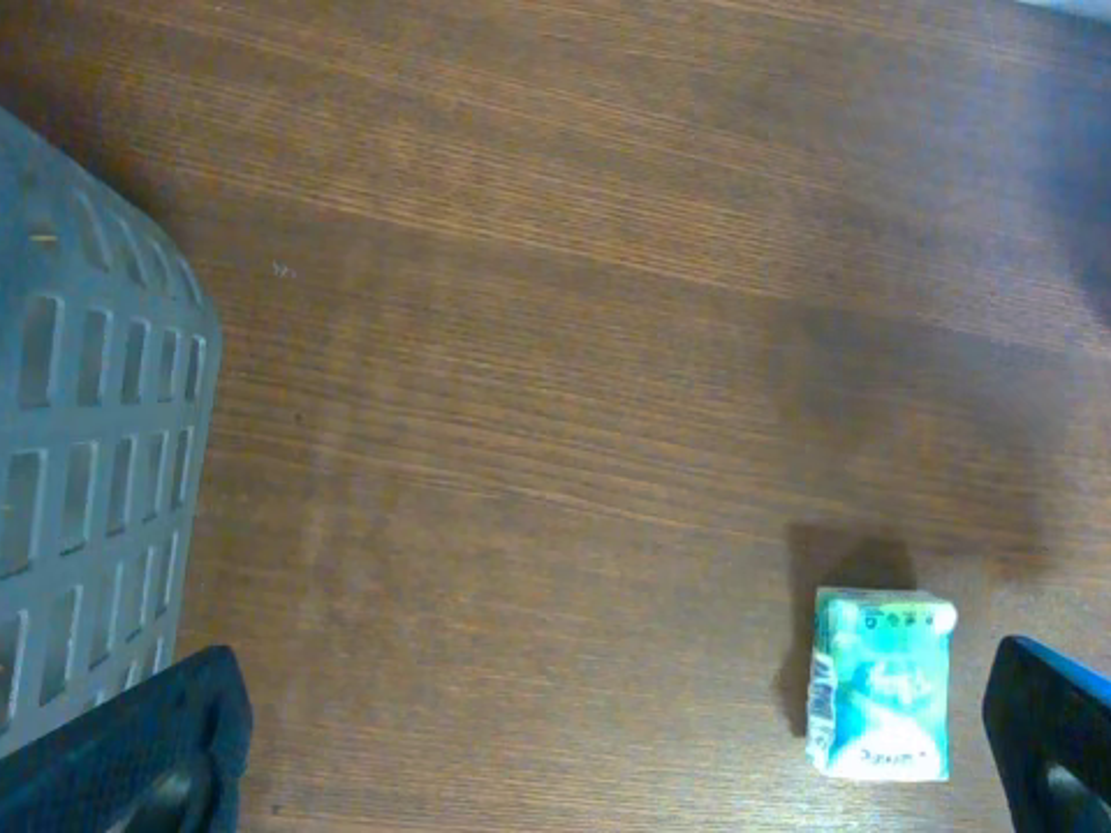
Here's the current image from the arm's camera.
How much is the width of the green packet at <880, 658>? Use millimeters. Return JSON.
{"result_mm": 52}
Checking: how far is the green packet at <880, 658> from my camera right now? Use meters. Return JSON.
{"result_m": 0.299}
